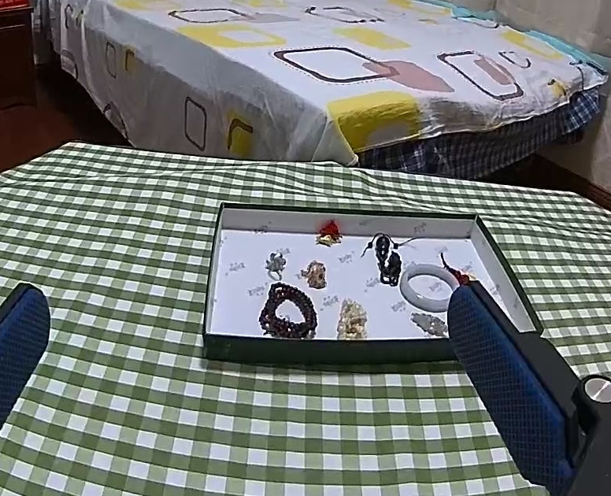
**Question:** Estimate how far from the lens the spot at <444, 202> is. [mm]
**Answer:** 732 millimeters

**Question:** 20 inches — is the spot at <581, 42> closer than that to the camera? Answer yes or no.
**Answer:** no

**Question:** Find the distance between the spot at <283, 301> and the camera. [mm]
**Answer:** 494 millimeters

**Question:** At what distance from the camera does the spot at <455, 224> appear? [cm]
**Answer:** 60.9 centimeters

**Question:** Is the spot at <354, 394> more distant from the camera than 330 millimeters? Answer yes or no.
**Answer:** yes

